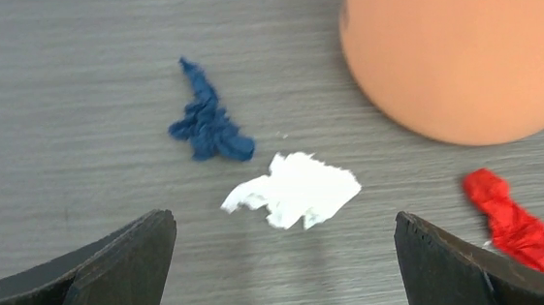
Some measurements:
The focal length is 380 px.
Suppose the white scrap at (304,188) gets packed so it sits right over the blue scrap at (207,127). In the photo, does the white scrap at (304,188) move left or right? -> left
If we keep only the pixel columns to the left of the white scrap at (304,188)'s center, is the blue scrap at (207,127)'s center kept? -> yes
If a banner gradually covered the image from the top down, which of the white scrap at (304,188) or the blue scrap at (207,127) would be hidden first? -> the blue scrap
